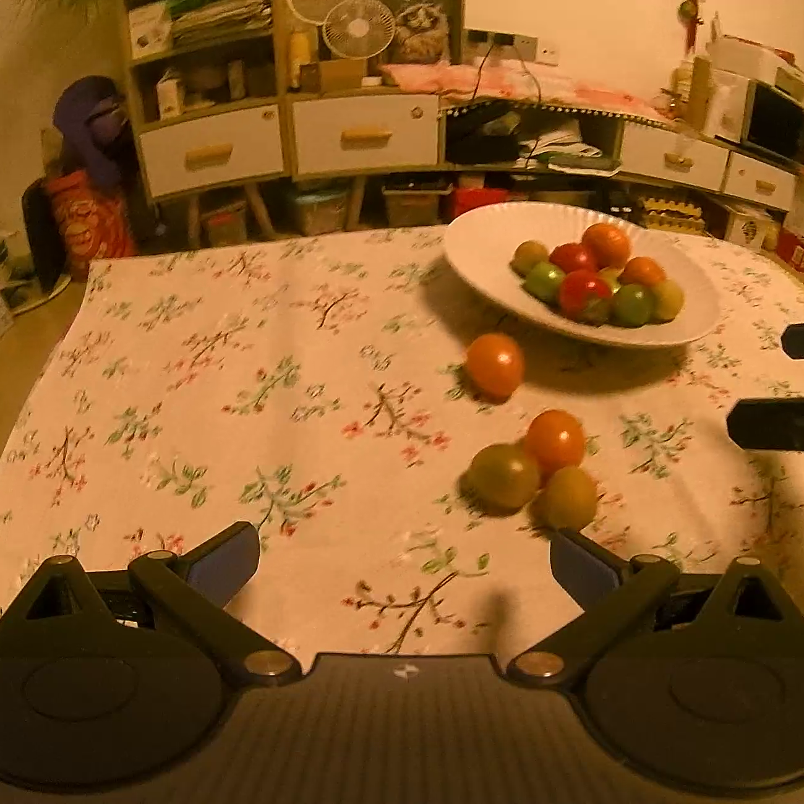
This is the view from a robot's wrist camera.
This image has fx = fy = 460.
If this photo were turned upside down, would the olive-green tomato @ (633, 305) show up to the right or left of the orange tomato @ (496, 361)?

left

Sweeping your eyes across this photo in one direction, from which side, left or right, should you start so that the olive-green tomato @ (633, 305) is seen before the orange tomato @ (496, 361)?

right

